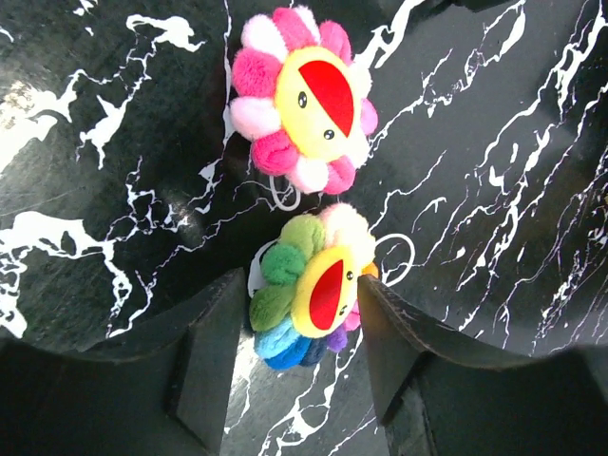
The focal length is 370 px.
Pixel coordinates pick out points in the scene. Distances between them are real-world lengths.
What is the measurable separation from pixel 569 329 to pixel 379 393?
0.272 metres

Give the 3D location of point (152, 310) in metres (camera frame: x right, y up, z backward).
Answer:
(-0.057, -0.029, -0.138)

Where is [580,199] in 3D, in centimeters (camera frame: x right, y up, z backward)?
(19.8, 2.3, -26.3)

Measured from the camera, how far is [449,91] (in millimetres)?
185

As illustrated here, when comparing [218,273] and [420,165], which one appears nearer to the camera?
[218,273]

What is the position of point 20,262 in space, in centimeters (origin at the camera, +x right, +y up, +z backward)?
(-9.0, -1.0, -11.6)

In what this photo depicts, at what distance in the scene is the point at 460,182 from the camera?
0.202 meters

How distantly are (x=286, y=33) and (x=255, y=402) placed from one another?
153mm

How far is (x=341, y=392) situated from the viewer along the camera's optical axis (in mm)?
193

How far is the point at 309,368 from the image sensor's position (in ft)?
0.589

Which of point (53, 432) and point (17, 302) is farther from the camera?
point (17, 302)

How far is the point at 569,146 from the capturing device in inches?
9.57

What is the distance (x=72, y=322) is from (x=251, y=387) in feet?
0.259

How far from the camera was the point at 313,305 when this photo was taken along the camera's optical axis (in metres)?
0.144

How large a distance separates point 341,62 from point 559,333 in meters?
0.281

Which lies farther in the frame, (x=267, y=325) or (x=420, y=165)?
(x=420, y=165)

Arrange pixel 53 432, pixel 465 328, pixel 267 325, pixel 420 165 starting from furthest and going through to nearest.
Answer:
pixel 465 328 > pixel 420 165 > pixel 267 325 > pixel 53 432

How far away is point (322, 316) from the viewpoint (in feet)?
0.490

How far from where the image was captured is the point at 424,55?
172mm

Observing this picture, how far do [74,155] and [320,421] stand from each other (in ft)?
0.540

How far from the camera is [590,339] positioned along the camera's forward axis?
318 mm

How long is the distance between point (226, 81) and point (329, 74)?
0.037 metres

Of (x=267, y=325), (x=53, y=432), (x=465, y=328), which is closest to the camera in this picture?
(x=53, y=432)
